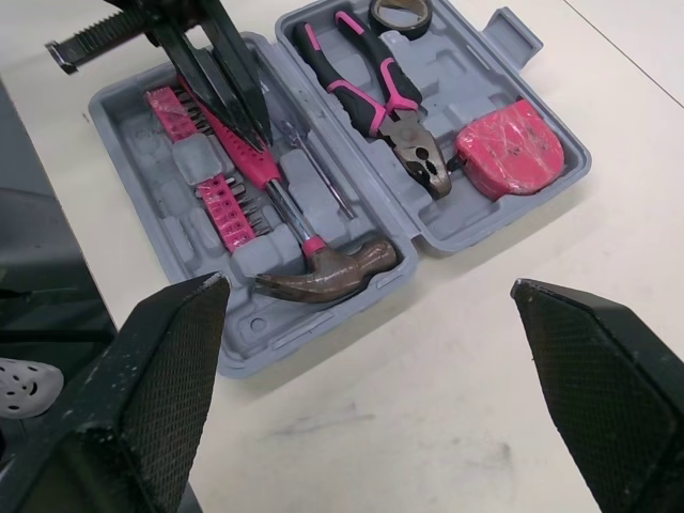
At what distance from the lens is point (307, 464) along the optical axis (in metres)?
0.202

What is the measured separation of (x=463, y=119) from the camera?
0.835 feet

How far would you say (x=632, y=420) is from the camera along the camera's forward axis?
63mm

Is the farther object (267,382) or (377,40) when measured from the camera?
(377,40)

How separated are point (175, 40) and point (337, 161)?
0.326 feet

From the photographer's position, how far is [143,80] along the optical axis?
10.14 inches

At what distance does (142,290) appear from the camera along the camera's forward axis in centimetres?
22.9

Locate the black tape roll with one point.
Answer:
[398, 14]

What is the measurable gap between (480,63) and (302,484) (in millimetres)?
270

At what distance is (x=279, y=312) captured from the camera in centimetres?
21.6

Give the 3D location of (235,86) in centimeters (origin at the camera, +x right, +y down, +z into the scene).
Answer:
(-5.0, -8.2, 19.6)

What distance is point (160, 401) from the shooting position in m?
0.064

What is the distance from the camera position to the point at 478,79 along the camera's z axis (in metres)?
0.270

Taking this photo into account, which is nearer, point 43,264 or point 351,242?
point 351,242

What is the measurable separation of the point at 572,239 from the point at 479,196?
59 millimetres

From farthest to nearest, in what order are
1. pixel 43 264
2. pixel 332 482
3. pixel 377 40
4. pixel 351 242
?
1. pixel 43 264
2. pixel 377 40
3. pixel 351 242
4. pixel 332 482

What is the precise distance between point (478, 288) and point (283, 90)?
0.166 metres

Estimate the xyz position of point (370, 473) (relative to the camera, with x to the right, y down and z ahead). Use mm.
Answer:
(13, 102, 201)

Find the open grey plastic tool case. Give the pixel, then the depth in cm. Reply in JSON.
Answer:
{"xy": [476, 70], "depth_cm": 27.2}
